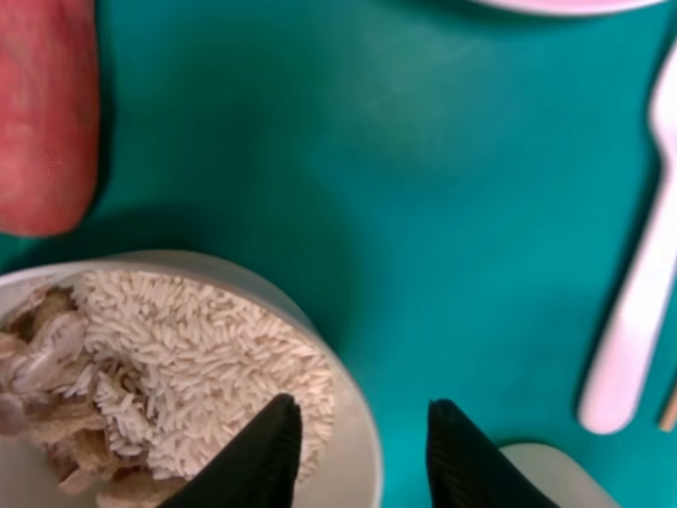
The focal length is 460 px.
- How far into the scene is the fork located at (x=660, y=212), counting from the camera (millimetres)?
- The camera is 140 mm from the fork located at (x=660, y=212).
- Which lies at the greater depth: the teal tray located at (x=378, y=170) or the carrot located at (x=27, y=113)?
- The teal tray is farther.
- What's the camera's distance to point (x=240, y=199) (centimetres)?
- The camera is 13.8 cm from point (x=240, y=199).
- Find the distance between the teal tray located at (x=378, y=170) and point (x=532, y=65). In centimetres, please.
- Close to 5.5 cm.
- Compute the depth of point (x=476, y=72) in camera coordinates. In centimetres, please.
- The depth is 13.2 cm.
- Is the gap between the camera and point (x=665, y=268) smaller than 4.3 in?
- no
